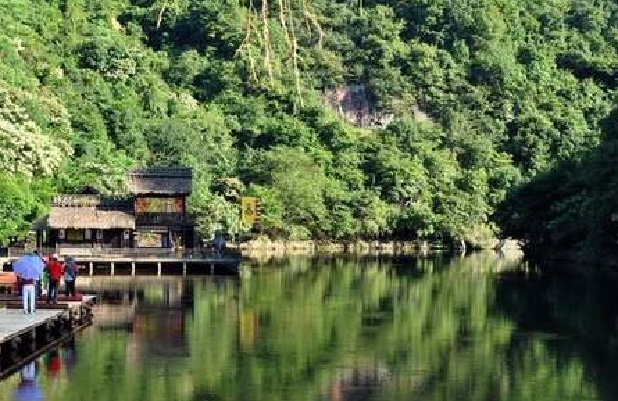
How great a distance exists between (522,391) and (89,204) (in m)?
42.9

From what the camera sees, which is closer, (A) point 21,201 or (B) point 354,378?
(B) point 354,378

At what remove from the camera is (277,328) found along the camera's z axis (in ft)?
88.9

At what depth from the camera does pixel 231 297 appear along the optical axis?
36500mm

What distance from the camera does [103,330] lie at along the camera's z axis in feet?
85.5

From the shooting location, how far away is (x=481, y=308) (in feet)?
109

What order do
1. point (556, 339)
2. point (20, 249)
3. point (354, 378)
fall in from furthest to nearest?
point (20, 249), point (556, 339), point (354, 378)

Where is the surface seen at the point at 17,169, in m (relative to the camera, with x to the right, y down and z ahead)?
(-17.98, -1.87, 60.73)

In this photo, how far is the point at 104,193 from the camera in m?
66.8

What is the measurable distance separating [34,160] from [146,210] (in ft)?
28.9

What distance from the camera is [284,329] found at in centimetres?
2676

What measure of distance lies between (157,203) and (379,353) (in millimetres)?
38301

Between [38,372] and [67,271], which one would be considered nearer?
[38,372]

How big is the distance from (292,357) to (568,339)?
8042mm

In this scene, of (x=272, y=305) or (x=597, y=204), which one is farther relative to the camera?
(x=597, y=204)

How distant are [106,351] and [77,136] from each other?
57406 mm

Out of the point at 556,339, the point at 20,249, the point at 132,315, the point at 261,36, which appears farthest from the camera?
the point at 20,249

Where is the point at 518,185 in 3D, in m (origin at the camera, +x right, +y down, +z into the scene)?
(16.94, -1.23, 78.61)

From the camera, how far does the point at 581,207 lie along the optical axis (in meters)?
61.9

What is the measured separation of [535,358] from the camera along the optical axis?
22014 mm

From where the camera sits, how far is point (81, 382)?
60.4 feet

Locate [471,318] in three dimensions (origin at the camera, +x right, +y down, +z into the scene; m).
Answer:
(5.05, 3.67, 30.15)

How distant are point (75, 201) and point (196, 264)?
9026 millimetres
